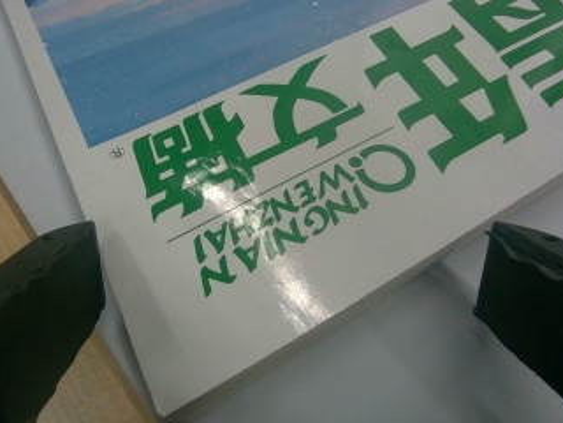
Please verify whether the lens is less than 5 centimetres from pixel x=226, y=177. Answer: No
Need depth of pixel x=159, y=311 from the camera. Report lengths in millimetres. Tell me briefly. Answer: Measured from the camera, pixel x=159, y=311 is 86 millimetres away.
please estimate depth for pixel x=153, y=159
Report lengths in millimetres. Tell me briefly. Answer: Relative to the camera, pixel x=153, y=159 sits at a depth of 105 millimetres.
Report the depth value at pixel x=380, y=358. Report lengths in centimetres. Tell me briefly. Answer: The depth of pixel x=380, y=358 is 11.2 centimetres.
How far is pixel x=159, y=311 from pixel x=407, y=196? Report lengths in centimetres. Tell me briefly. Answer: As the crow flies, pixel x=159, y=311 to pixel x=407, y=196 is 6.8 centimetres.
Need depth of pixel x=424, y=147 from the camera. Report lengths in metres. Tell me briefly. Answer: The camera is separated from pixel x=424, y=147 by 0.110 metres.
